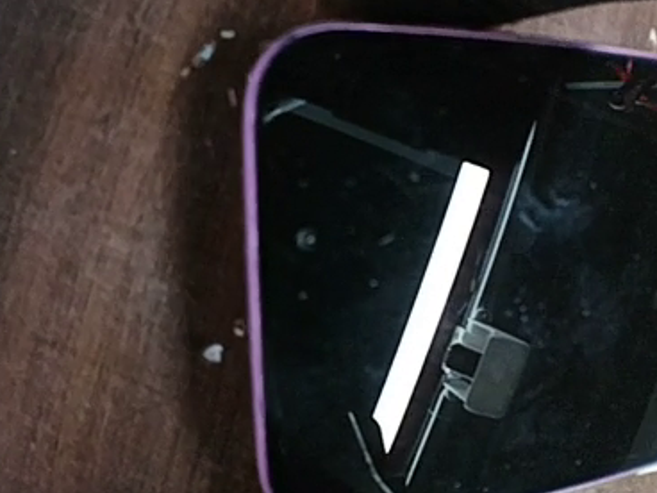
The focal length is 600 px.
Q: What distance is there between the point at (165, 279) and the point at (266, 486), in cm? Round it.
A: Around 4 cm.
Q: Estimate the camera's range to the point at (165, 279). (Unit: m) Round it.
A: Around 0.09 m.
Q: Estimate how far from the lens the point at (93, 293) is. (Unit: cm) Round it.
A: Around 9 cm.
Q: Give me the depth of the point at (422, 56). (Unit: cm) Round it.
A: Around 8 cm.
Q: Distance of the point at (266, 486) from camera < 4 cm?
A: No.
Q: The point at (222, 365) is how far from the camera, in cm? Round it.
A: Around 10 cm.
